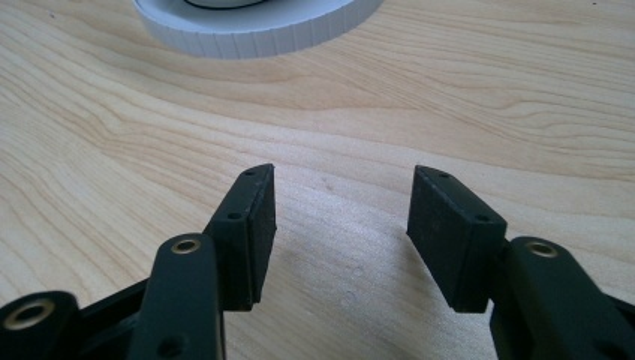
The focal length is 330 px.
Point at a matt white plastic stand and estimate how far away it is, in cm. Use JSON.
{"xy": [271, 27], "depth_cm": 16.4}
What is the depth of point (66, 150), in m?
0.150
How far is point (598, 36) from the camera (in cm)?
16.4
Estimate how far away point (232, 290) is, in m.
0.074
